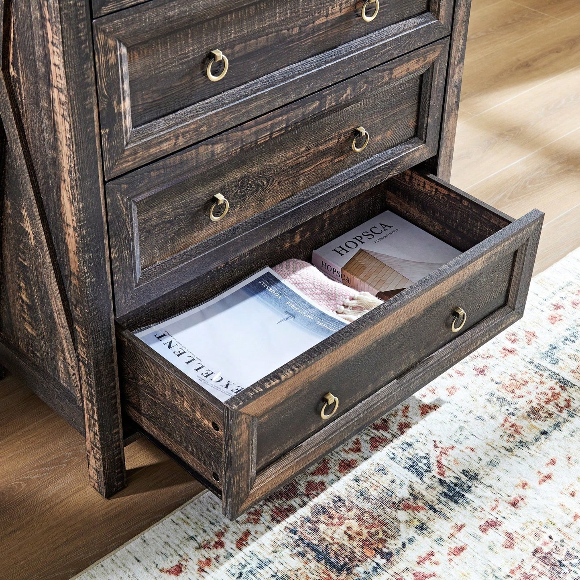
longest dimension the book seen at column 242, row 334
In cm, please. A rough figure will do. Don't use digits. twenty-seven centimetres
